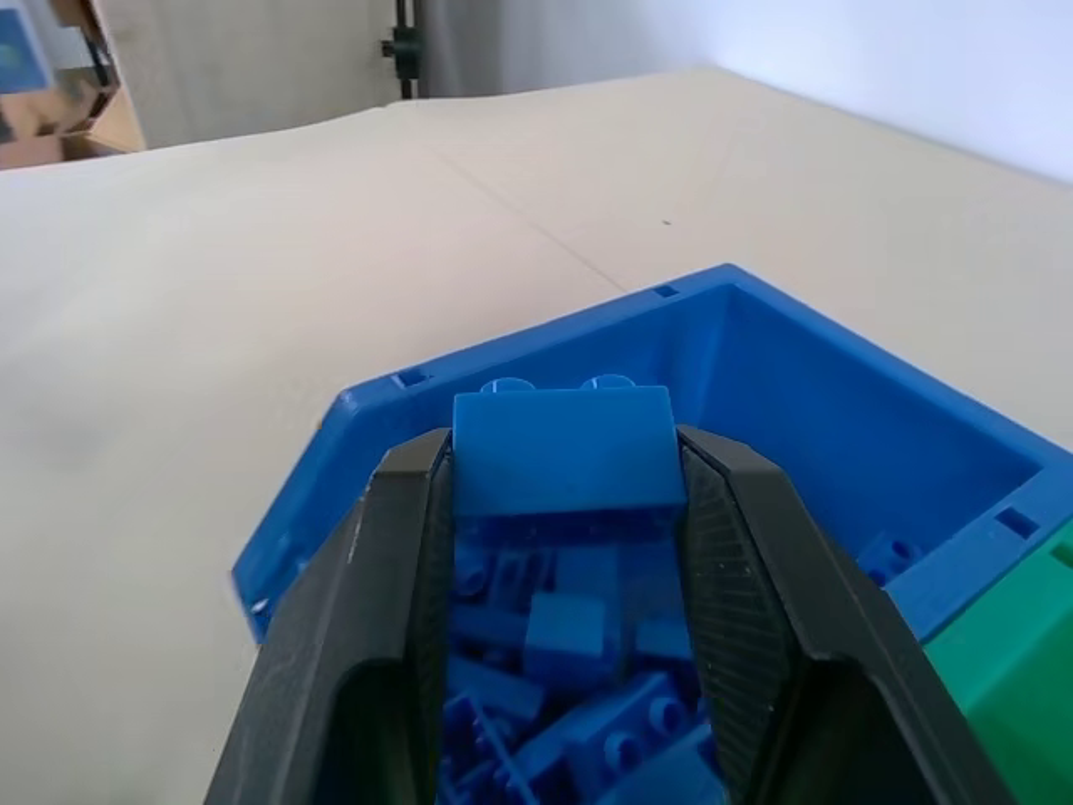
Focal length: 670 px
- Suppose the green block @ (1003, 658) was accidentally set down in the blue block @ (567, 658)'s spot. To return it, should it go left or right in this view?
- Right.
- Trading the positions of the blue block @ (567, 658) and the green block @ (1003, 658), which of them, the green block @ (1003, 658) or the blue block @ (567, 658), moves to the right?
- The blue block.
